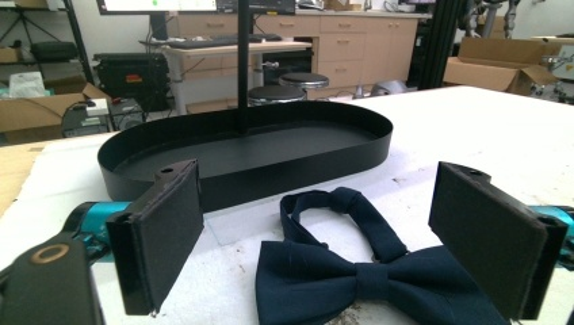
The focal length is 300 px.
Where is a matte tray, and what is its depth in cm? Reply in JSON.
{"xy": [312, 142], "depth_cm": 35.0}
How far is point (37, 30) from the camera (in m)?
2.379
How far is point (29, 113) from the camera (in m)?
1.923
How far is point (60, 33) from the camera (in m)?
2.447
